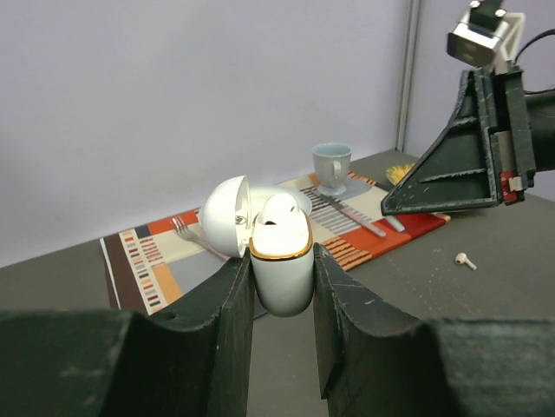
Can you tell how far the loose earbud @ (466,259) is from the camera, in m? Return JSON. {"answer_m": 0.514}
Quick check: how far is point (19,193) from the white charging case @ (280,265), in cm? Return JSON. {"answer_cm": 65.1}
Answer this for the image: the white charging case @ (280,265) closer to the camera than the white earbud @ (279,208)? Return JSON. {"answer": true}
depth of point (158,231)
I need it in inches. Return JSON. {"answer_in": 25.0}
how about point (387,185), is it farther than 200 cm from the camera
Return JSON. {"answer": false}
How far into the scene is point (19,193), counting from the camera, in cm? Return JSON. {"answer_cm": 57.8}
